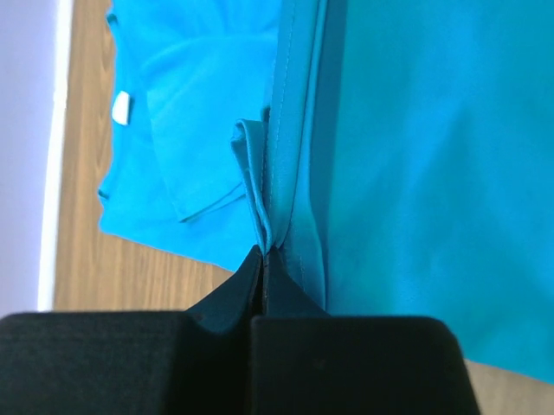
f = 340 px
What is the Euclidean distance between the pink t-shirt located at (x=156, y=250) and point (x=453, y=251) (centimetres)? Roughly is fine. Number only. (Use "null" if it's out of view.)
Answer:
null
Find a small white neck label and give the pixel. (Use "null" if it's out of view.)
Answer:
(x=122, y=106)
How far is point (x=141, y=290) beyond point (x=201, y=162) as seen from the camera (centimetres)? Roughly is fine. Number only.
Answer:
5
